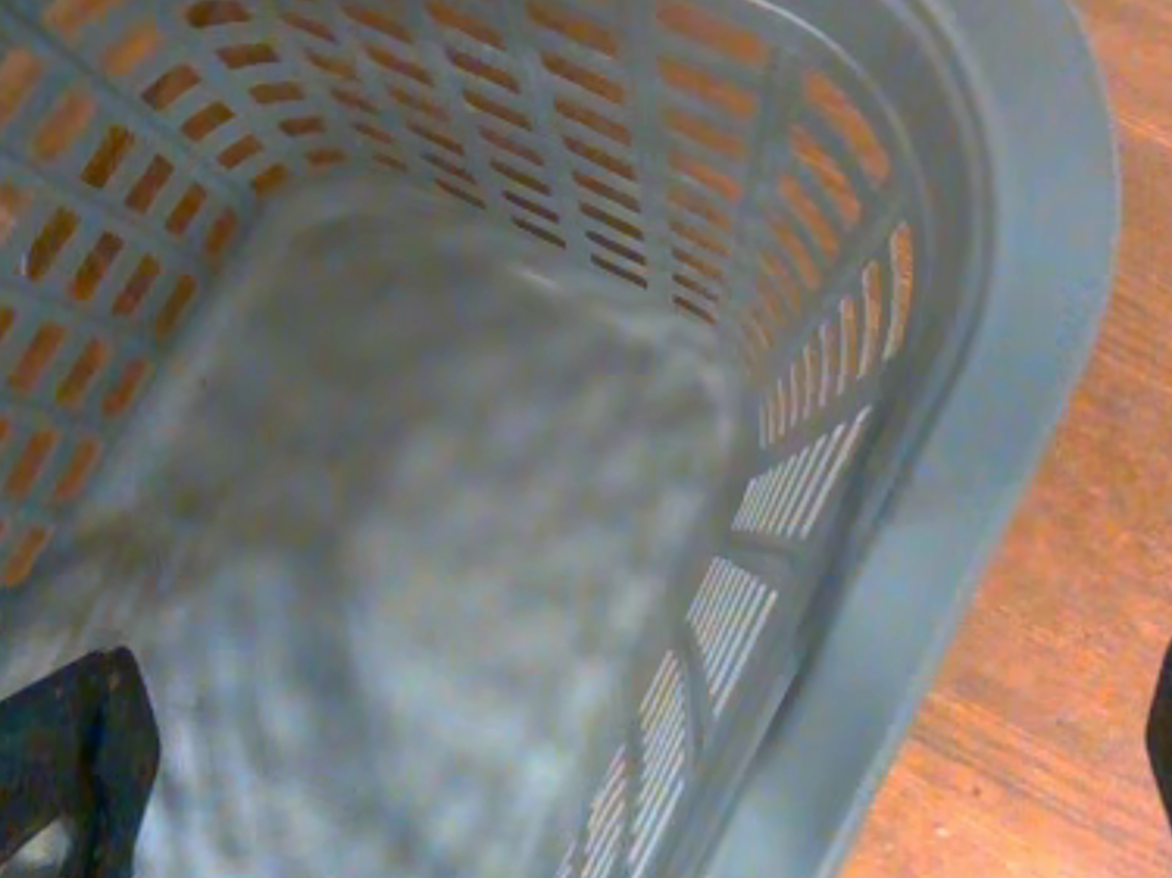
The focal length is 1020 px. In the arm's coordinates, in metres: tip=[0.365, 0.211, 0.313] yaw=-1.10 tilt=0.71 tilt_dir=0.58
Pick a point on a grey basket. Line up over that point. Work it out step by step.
Grey basket: pixel (1029, 245)
Spot straight below the gripper: (726, 620)
Error right in the picture ≈ 0.049 m
Error up in the picture ≈ 0.058 m
Picture right, in the arm's axes = (cos(yaw), sin(yaw)) = (cos(-1.10), sin(-1.10)) = (0.454, -0.891)
Picture up, in the arm's axes = (-sin(yaw), cos(yaw)) = (0.891, 0.454)
Move = error right × picture right + error up × picture up = 0.049 × (0.454, -0.891) + 0.058 × (0.891, 0.454) = (0.074, -0.017) m
Goal = tip + move = (0.365, 0.211) + (0.074, -0.017) = (0.439, 0.194) m
Length of the move = √(0.074² + (-0.017)²) = 0.076 m
Lined up to begin with (within 0.02 m)? 0.076 ≥ 0.02, so no
